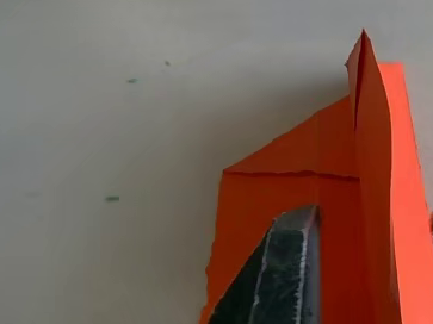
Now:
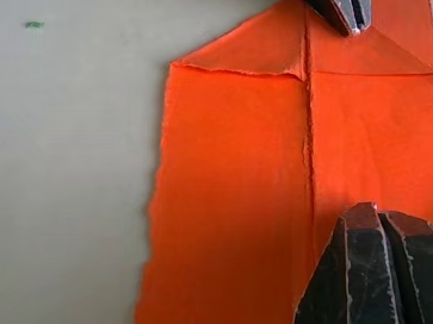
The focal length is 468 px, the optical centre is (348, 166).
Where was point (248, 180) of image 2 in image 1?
hidden
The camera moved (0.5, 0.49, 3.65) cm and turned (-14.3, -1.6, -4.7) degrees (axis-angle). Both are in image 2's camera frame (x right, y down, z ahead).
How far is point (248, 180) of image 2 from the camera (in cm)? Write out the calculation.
In image 1: hidden, so can't triangulate
Estimated depth ≈ 11.1 cm
